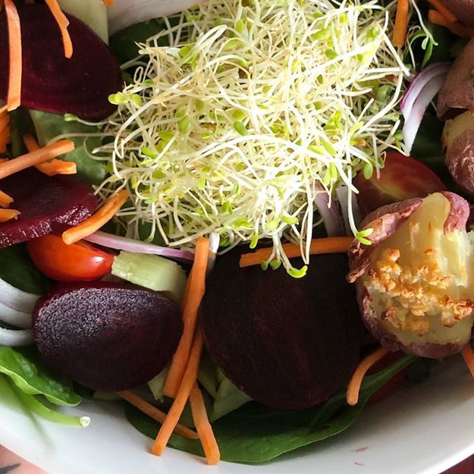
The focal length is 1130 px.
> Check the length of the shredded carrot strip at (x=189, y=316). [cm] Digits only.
5.0
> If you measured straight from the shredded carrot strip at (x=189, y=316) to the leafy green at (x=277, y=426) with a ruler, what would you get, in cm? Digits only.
4.6
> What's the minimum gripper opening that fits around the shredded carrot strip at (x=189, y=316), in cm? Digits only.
0.4
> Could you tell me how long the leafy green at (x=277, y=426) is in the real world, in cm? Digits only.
8.7
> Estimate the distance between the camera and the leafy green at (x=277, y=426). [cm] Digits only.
35.9
